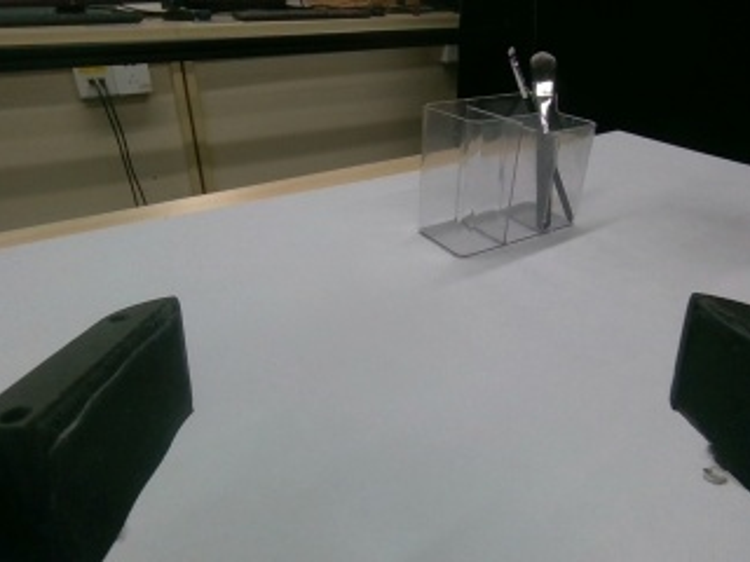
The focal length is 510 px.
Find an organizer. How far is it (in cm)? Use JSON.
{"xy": [502, 167], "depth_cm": 35.3}
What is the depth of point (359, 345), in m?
0.286
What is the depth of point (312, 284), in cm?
34.1
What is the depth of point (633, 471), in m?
0.214
